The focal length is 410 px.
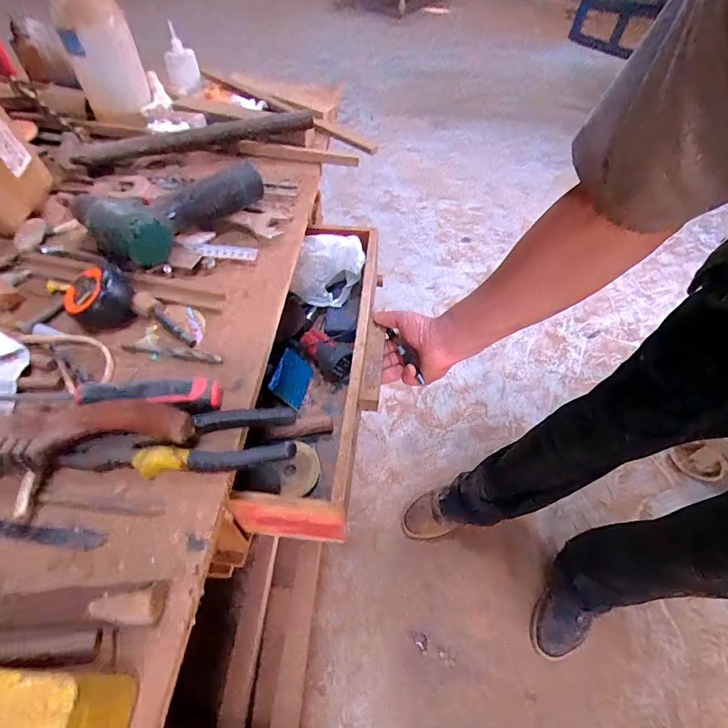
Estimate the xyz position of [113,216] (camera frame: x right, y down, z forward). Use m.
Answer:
(-0.263, -0.155, 0.429)

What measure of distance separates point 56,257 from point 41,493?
294mm

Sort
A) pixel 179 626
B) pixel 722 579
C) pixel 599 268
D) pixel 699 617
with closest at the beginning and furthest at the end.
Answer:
pixel 179 626 → pixel 599 268 → pixel 722 579 → pixel 699 617

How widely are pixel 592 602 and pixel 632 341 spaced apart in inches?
34.06

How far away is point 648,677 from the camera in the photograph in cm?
82.2

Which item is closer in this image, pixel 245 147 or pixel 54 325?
pixel 54 325

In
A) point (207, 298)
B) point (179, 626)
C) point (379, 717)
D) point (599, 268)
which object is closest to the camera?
point (179, 626)

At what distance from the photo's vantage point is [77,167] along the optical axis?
0.564 metres

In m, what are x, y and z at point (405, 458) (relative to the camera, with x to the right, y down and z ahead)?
(0.108, 0.250, 1.080)

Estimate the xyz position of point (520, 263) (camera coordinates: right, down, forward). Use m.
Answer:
(0.166, -0.107, 0.435)

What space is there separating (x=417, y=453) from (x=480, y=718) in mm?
541

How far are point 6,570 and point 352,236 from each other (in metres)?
0.549

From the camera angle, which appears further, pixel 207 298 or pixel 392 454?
pixel 392 454

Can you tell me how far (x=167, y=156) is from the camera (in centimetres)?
61.1

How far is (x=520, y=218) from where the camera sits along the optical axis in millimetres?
1742

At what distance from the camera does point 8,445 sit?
309mm

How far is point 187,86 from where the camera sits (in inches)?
29.42

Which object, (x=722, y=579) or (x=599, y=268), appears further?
(x=722, y=579)

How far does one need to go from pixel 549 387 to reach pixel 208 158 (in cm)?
106.6

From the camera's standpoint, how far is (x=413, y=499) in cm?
101.7

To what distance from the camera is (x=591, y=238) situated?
1.292ft

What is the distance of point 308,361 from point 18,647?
0.428 m

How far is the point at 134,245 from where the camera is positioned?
1.439 ft
